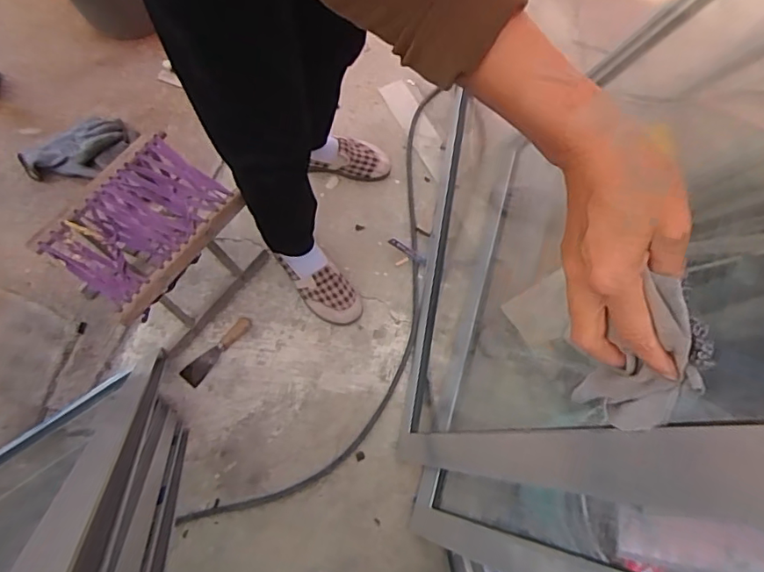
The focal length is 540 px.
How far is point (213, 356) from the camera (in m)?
1.072
